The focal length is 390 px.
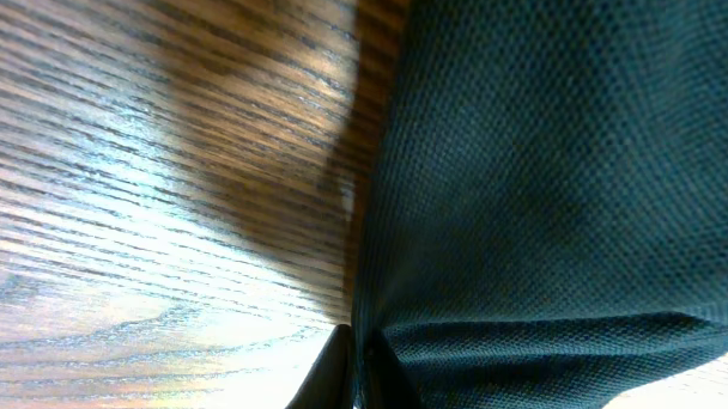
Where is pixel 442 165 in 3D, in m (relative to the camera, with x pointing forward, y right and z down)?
(0.073, 0.015, -0.007)

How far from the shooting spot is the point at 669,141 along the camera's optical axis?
0.07 m

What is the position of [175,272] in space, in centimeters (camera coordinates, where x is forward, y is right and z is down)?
(8.2, -4.0, 1.4)

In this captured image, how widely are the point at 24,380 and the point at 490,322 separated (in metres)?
0.12

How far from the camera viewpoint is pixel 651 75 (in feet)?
0.21

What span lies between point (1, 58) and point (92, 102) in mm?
11

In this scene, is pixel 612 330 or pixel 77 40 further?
pixel 612 330

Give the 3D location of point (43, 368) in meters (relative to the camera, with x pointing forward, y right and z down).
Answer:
(0.095, -0.080, 0.041)

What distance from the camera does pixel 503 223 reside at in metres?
0.08

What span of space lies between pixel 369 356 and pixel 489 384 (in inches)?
2.42

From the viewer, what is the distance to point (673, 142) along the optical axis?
73 mm

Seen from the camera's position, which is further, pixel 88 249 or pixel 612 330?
pixel 612 330

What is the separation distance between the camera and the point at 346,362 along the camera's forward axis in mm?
73

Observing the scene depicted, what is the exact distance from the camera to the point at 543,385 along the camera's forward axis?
11.8cm

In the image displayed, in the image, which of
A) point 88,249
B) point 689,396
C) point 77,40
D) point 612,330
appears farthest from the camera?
point 689,396

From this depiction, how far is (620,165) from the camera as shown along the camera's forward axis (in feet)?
0.24

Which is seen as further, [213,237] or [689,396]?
[689,396]

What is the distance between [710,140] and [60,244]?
0.417 feet

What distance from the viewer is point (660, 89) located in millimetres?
67

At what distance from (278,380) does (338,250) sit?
0.06 meters

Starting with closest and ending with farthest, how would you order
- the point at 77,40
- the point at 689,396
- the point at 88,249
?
the point at 77,40 < the point at 88,249 < the point at 689,396

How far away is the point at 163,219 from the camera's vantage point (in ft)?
0.24

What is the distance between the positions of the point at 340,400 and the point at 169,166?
49 millimetres
